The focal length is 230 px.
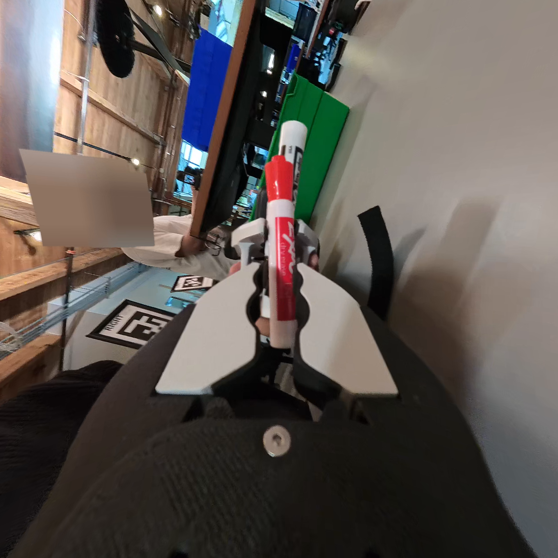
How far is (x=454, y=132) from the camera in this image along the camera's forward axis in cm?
14.8

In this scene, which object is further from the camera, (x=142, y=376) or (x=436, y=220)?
(x=436, y=220)

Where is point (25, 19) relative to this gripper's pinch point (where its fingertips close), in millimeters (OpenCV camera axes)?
(-1760, -1792, 1478)

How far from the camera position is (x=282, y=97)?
3.715m

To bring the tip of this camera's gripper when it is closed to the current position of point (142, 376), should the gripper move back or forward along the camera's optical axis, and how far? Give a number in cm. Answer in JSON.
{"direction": "back", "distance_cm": 7.9}

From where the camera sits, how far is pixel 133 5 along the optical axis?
12.041 feet

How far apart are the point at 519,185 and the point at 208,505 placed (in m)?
0.156

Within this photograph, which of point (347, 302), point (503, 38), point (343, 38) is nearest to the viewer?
point (347, 302)

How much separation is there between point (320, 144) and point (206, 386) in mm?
416

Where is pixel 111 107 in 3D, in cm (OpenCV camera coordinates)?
(-246.0, -251.9, 343.7)

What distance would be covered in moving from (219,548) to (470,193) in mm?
168

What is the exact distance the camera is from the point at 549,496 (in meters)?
0.071

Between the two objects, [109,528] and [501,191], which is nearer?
[109,528]

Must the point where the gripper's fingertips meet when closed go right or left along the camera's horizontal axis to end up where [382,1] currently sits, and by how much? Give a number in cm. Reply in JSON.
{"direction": "right", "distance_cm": 16.5}

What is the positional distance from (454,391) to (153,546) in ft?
0.393

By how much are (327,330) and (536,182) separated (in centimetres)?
10.7

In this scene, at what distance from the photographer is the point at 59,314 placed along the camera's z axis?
323.2 centimetres

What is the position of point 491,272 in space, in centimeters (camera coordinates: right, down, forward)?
(9.4, -0.3, 10.4)

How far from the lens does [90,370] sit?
346 mm

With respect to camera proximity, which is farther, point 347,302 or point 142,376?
point 347,302

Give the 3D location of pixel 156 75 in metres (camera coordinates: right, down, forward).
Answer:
(-2.473, -4.089, 4.715)

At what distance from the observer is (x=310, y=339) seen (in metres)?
0.081

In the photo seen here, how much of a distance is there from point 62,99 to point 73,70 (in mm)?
374

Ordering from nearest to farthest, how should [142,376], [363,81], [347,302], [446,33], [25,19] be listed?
[142,376]
[347,302]
[446,33]
[363,81]
[25,19]

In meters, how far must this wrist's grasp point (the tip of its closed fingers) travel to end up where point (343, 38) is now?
0.786

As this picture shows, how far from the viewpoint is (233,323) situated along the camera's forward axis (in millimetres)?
86

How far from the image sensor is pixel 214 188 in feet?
2.474
